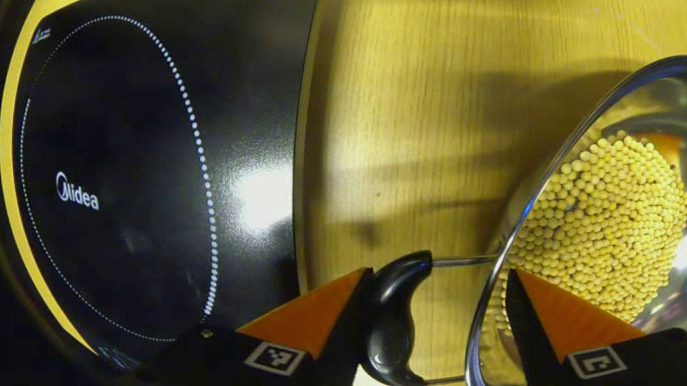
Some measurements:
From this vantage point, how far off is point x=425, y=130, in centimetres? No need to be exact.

From the viewpoint of this photo, point x=425, y=130 is 16 cm away.

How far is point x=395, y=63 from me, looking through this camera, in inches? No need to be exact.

Point x=395, y=63 sits 6 in from the camera.

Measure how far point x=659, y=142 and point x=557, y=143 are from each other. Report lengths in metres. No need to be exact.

distance from point x=659, y=142 to point x=557, y=143 is roughly 0.09 m

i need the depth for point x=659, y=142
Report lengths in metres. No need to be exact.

The distance from the camera to point x=659, y=142 is 0.13 m.

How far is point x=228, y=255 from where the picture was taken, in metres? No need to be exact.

Relative to the camera, point x=228, y=255 sits at a depth of 0.13 m.

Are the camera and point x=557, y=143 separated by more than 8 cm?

yes

